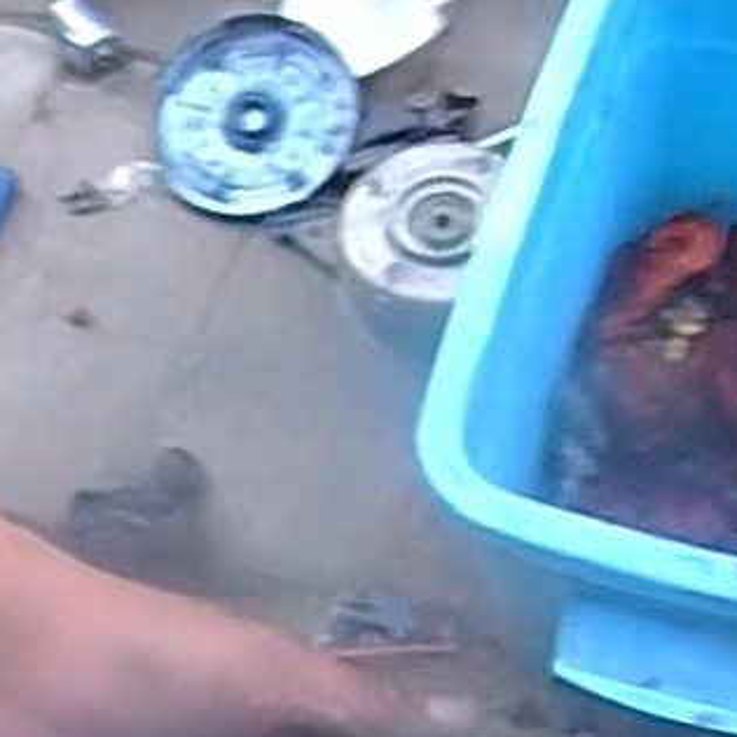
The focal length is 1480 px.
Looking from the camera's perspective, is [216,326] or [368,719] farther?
[216,326]

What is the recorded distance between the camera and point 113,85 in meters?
0.759

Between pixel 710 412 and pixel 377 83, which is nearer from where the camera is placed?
pixel 710 412

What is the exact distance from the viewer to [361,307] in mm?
668

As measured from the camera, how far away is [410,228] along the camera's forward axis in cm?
64.2

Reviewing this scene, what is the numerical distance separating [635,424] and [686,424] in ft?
0.067

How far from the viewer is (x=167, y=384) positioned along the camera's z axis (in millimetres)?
668

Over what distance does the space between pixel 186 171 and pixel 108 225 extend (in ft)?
0.147

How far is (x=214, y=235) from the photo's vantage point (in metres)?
0.702

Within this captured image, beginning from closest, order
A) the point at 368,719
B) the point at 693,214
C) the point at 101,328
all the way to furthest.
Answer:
1. the point at 368,719
2. the point at 693,214
3. the point at 101,328

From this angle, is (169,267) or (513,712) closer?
(513,712)

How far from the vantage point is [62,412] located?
0.665 metres

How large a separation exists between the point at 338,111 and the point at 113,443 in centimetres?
19.1

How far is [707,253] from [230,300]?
21.7cm

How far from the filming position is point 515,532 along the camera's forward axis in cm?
42.2

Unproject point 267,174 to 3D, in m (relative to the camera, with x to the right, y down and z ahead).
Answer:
(-0.046, -0.090, 0.709)

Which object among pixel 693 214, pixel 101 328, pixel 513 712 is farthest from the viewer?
pixel 101 328

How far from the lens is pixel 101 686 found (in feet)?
1.192

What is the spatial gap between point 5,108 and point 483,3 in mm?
243

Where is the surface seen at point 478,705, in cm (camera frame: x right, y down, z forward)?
(4.3, 13.2, 57.0)

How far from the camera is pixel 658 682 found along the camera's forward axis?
0.431 meters

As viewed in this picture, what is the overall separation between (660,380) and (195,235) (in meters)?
0.240

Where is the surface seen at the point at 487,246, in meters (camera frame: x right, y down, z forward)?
(0.040, -0.040, 0.500)
